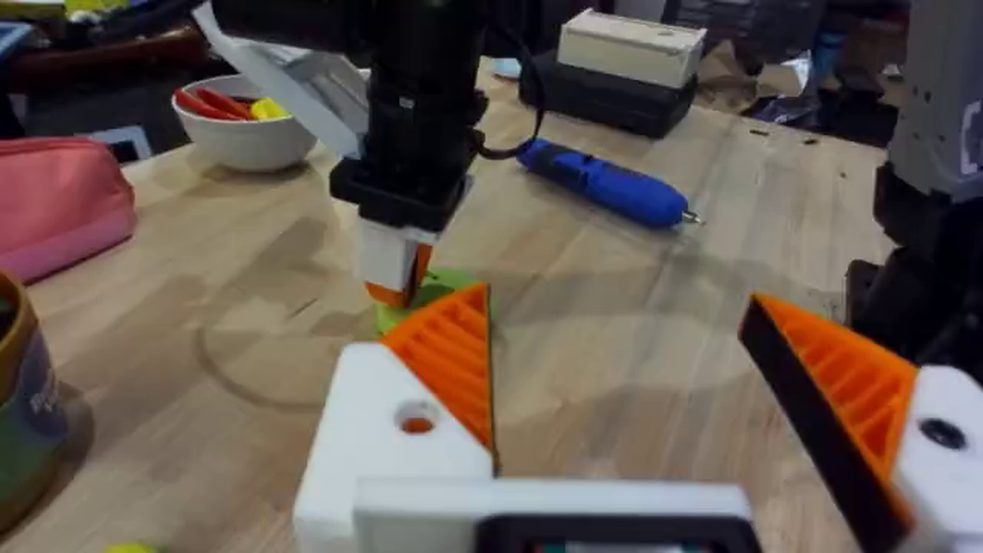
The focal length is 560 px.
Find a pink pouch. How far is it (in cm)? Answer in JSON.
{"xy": [66, 191], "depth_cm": 44.5}
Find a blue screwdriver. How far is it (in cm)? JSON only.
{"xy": [619, 189], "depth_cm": 57.1}
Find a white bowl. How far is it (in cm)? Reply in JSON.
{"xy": [268, 145], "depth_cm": 56.1}
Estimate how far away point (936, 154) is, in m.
0.339
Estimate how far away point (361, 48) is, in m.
0.267
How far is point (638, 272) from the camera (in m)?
0.510
